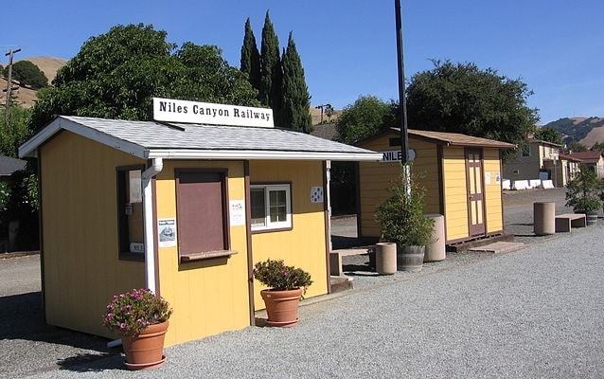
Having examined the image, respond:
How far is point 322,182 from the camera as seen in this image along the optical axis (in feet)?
33.2

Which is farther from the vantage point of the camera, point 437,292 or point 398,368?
point 437,292

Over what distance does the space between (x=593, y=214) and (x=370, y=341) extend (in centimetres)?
1722

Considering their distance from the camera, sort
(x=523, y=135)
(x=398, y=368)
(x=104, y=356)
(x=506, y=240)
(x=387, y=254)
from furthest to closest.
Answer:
(x=523, y=135)
(x=506, y=240)
(x=387, y=254)
(x=104, y=356)
(x=398, y=368)

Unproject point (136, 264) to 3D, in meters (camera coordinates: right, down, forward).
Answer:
(-1.92, 0.87, 7.36)

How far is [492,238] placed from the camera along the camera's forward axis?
16.5 meters

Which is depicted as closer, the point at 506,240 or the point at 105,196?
the point at 105,196

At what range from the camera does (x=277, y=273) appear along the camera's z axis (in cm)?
803

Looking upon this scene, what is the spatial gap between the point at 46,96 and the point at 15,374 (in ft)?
50.6

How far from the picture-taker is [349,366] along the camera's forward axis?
19.8ft

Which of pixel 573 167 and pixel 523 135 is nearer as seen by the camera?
pixel 523 135

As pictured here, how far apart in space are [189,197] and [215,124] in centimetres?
253

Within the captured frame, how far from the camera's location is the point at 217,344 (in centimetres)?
726

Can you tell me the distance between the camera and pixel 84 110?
18891 millimetres

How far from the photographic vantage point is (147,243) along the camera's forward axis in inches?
279

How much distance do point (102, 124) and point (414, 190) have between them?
7.35m

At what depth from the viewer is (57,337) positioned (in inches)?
327

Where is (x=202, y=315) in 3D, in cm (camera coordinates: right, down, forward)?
(-120, 152, 763)

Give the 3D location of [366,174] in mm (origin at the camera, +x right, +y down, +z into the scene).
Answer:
(1697, -384, 16578)

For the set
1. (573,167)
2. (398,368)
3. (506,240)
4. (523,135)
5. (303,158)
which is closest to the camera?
(398,368)

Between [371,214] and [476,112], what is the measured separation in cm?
1775

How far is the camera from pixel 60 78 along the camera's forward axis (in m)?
20.9

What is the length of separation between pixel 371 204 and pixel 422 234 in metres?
3.93
